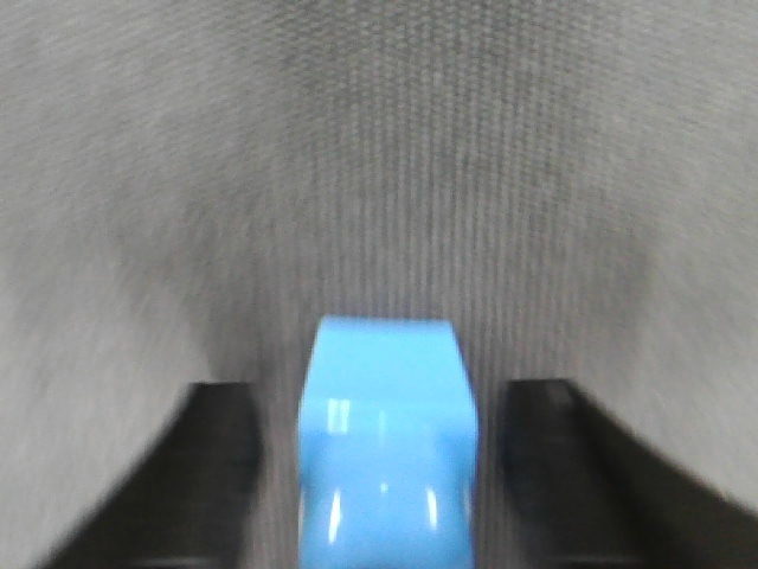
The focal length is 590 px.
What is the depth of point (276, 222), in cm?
13.1
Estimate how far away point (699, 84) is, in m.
0.119
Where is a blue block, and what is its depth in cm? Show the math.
Location: (387, 409)
Edges: (300, 442), (476, 442)
Span in pixels = 476 - 300 = 176 px
True span ≈ 3.0 cm
Depth = focal length × true span / span in pixels = 590 × 3.0 / 176 = 10.1 cm
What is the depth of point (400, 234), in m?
0.131
